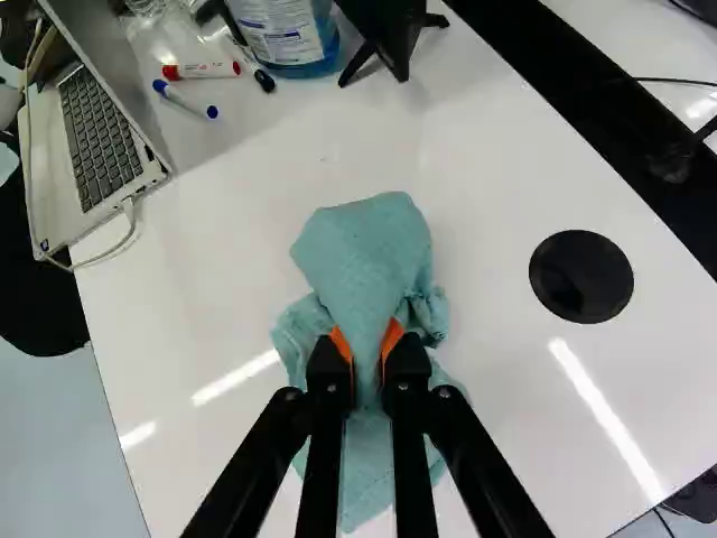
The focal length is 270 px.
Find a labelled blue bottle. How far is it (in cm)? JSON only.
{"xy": [292, 34], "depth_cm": 29.2}
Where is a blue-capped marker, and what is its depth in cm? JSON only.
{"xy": [163, 86], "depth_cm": 37.0}
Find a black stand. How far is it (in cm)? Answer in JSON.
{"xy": [434, 21], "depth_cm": 31.9}
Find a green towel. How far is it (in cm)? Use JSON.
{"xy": [362, 252], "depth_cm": 14.7}
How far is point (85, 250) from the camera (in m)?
0.35
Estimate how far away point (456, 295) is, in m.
0.27
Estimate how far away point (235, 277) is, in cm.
30.8
